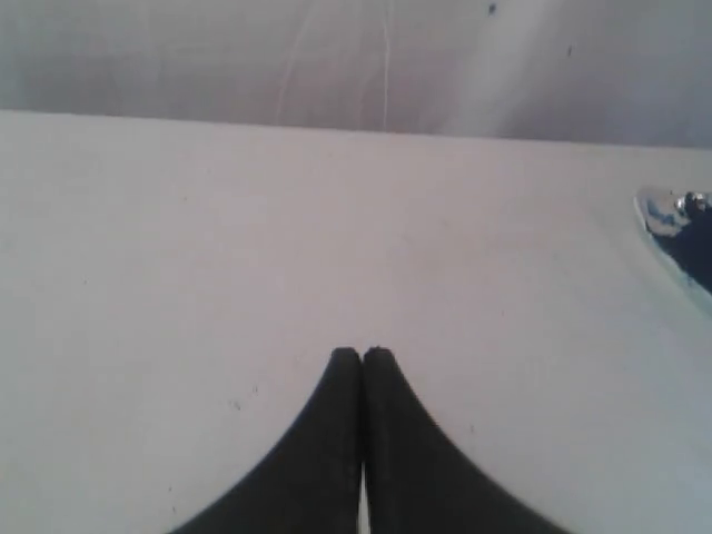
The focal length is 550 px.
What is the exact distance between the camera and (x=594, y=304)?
438mm

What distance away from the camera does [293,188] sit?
1.858 ft

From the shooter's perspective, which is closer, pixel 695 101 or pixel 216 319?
pixel 216 319

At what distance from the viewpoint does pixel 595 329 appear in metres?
0.411

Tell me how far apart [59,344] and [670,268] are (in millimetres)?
491

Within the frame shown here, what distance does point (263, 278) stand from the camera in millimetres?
433

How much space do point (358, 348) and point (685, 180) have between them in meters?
0.501

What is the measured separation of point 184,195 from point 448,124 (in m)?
0.395

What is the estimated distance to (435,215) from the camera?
54.2cm

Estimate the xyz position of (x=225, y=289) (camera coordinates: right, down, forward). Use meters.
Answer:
(-0.098, 0.036, 0.418)

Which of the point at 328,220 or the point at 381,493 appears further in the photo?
the point at 328,220

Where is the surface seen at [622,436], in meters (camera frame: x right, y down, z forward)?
(0.159, 0.115, 0.328)

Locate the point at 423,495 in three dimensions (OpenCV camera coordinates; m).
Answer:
(0.008, 0.031, 0.066)

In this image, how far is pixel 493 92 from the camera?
745 mm

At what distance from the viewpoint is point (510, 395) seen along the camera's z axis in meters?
0.350

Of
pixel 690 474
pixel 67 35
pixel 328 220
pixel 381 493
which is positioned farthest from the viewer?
pixel 67 35

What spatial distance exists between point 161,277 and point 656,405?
357 mm

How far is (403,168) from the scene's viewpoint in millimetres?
629

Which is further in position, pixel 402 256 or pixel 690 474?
pixel 402 256

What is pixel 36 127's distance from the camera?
2.129ft

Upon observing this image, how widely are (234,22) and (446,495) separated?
69.6cm

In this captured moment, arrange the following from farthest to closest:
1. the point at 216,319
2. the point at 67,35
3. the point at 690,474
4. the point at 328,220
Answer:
the point at 67,35
the point at 328,220
the point at 216,319
the point at 690,474

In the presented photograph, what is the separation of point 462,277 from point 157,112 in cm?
49.0
